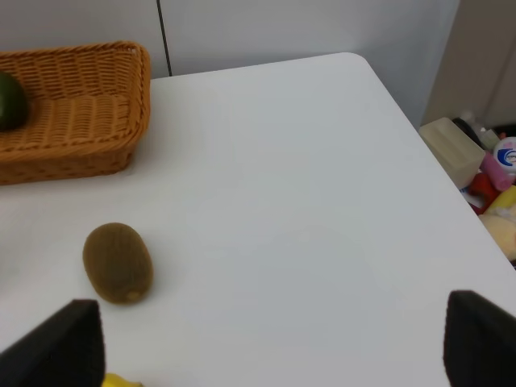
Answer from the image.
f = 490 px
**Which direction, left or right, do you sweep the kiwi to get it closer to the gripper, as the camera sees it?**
Right.

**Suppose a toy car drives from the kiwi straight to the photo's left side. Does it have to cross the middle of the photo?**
No.

